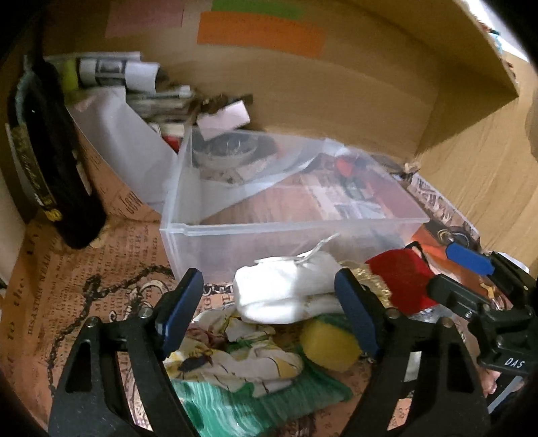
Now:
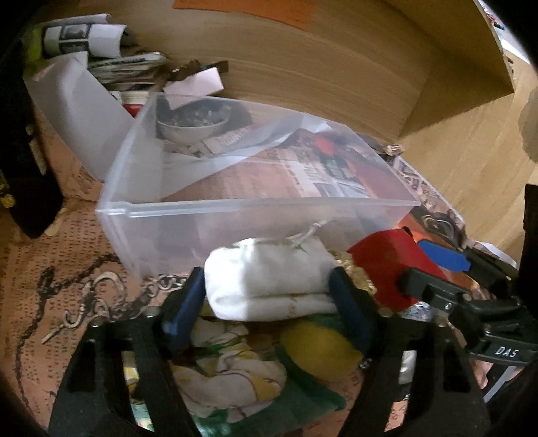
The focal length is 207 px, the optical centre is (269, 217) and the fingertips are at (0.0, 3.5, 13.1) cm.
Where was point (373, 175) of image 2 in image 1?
[389, 195]
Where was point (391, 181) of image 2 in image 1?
[404, 200]
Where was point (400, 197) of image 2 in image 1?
[412, 215]
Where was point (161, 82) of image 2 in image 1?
[193, 114]
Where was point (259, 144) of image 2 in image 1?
[284, 171]
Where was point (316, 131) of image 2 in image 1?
[336, 155]
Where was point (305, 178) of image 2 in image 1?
[327, 201]
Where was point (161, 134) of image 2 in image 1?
[196, 162]
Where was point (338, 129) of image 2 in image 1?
[356, 153]
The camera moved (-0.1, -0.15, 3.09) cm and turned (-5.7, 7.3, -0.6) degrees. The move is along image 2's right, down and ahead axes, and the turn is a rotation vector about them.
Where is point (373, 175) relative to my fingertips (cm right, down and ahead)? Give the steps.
In image 1: (389, 195)
Lens distortion: too large to triangulate
Depth by eye ≈ 22.8 cm
Right of the camera ≈ 12.9 cm
Down from the camera ≈ -5.1 cm
Offset = (right, down, depth) - fingertips = (12.9, -5.1, 22.8) - (0.0, 3.5, 13.1) = (12.9, -8.6, 9.7) cm
If I closed now, would that point be between the fingertips? no
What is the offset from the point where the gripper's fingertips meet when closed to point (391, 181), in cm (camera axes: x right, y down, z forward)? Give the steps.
In image 1: (404, 200)
Lens distortion: too large to triangulate
Depth by eye ≈ 20.4 cm
Right of the camera ≈ 13.9 cm
Down from the camera ≈ -4.1 cm
Offset = (right, down, depth) - fingertips = (13.9, -4.1, 20.4) - (0.0, 3.5, 13.1) = (13.9, -7.6, 7.3) cm
If I closed now, would that point be between the fingertips? no
